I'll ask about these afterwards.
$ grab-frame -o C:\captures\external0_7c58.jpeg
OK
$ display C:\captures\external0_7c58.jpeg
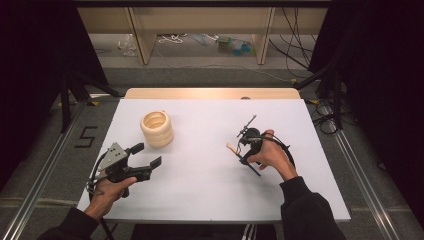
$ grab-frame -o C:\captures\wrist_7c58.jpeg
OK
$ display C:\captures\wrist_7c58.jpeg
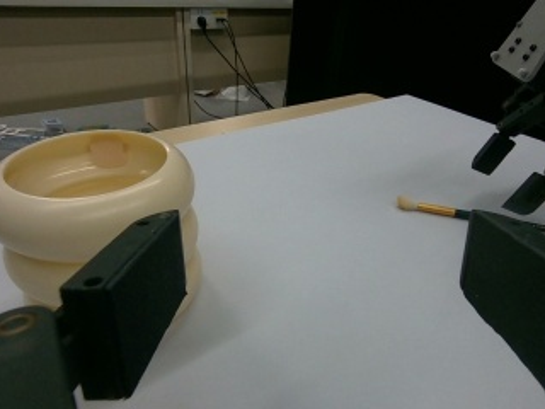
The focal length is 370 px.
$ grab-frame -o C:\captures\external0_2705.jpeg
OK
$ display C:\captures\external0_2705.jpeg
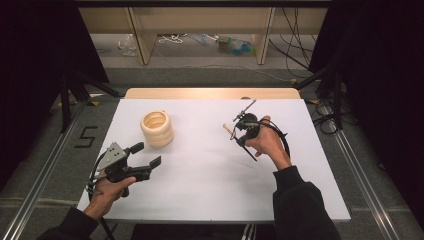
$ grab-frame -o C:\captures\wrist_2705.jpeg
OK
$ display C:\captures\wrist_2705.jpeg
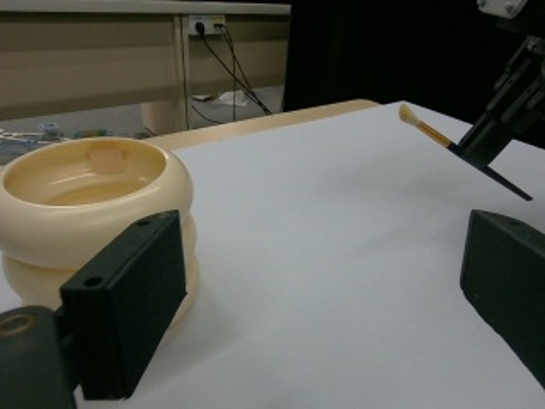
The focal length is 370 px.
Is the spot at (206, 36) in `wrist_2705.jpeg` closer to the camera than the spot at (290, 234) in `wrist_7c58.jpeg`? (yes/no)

no

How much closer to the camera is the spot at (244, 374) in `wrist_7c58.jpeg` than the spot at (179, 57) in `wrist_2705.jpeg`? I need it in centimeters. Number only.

136.3

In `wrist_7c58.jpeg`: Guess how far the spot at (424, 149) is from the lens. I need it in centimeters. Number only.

48.5

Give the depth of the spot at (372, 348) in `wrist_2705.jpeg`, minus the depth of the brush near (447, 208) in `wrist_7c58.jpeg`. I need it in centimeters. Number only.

-12.2

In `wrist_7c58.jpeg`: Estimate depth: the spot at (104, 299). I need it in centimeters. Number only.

6.4

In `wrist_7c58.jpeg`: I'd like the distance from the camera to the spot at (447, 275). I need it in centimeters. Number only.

28.0

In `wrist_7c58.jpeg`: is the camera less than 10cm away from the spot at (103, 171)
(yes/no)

no

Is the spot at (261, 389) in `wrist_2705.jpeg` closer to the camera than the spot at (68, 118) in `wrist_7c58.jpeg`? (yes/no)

yes

